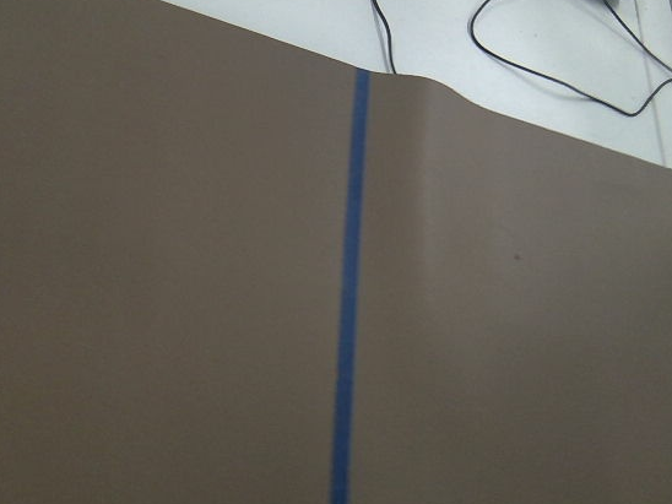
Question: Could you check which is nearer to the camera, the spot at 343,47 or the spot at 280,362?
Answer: The spot at 280,362

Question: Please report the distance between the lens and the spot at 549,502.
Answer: 12.6 inches

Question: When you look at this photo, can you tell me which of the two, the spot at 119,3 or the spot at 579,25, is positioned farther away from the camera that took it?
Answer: The spot at 579,25

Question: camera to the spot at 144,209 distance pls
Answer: 12.9 inches

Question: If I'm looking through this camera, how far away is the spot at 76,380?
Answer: 11.3 inches

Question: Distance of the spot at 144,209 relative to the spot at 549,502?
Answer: 11.2 inches

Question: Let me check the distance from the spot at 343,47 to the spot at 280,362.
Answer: 13.7 inches

